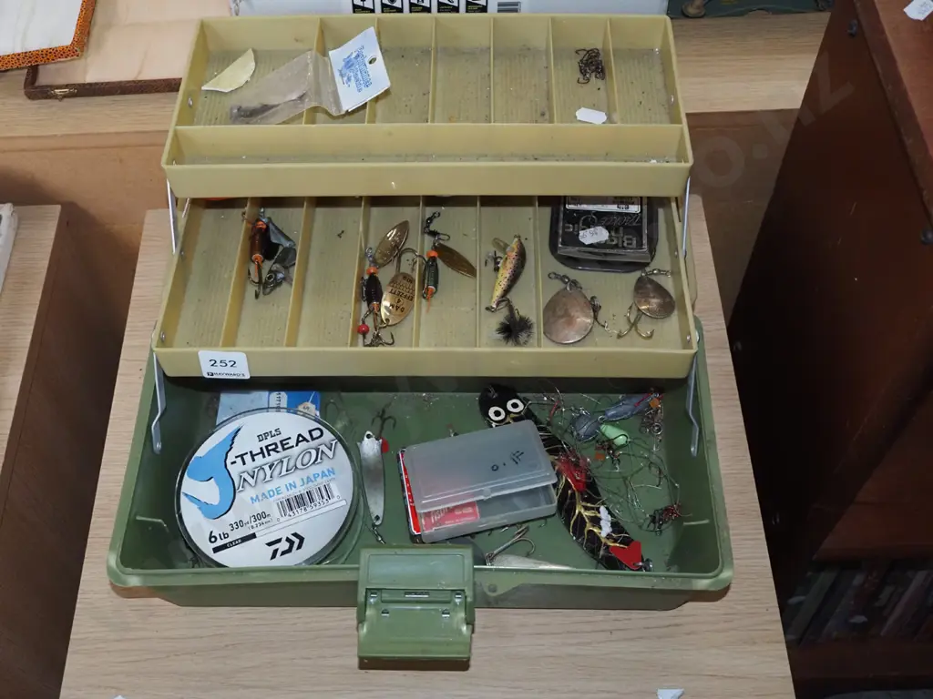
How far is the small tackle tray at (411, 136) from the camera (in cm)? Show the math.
Edge pixels: (175, 103), (680, 103)
Real size ≈ 30.5 cm
Size in the image = 680 - 175 = 505 px
Focal length ≈ 1020 px
Distance from the camera = focal length * real size / size in the image = 1020 * 30.5 / 505 = 61.6 cm
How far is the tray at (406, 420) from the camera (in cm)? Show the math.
Edge pixels: (113, 524), (718, 466)
Real size ≈ 35.0 cm
Size in the image = sqrt((718 - 113)^2 + (524 - 466)^2) = 608 px
Distance from the camera = focal length * real size / size in the image = 1020 * 35.0 / 608 = 58.7 cm
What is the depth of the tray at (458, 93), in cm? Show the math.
Edge pixels: (173, 113), (684, 110)
Real size ≈ 30.9 cm
Size in the image = sqrt((684 - 173)^2 + (113 - 110)^2) = 511 px
Distance from the camera = focal length * real size / size in the image = 1020 * 30.9 / 511 = 61.7 cm
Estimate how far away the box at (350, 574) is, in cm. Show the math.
Edge pixels: (108, 548), (724, 495)
Real size ≈ 35.7 cm
Size in the image = sqrt((724 - 108)^2 + (548 - 495)^2) = 618 px
Distance from the camera = focal length * real size / size in the image = 1020 * 35.7 / 618 = 58.9 cm
